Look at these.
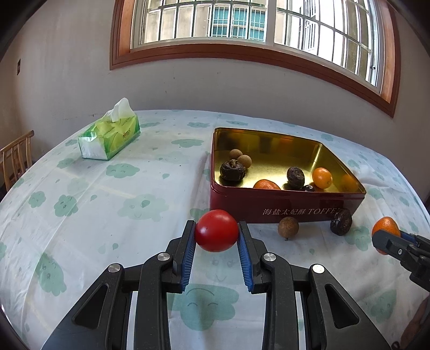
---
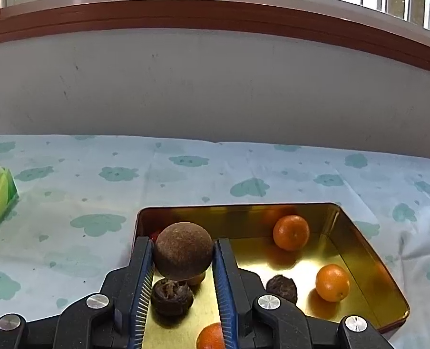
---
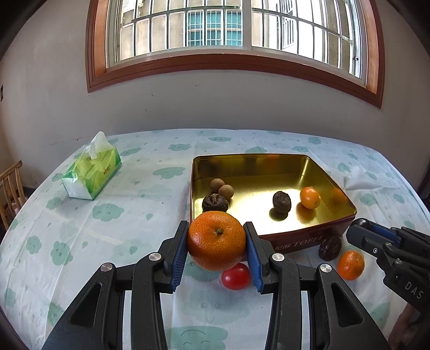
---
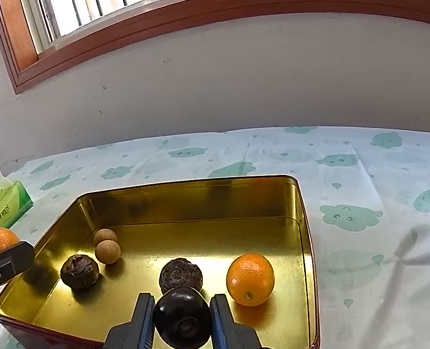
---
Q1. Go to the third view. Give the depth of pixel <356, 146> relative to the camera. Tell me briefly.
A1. 0.518 m.

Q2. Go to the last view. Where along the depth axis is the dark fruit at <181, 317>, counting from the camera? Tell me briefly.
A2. That's 0.099 m.

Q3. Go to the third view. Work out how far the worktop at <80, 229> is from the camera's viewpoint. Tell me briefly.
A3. 0.205 m from the camera.

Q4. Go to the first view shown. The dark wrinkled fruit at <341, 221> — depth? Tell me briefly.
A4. 0.162 m, roughly.

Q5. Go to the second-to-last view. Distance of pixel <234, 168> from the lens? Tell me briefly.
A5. Maybe 0.314 m.

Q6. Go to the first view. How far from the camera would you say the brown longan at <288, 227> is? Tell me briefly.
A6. About 0.165 m from the camera.

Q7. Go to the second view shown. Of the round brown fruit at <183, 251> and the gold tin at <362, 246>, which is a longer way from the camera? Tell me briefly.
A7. The gold tin, I'd say.

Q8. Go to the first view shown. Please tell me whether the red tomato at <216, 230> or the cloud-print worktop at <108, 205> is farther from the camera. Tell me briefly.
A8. I think the cloud-print worktop.

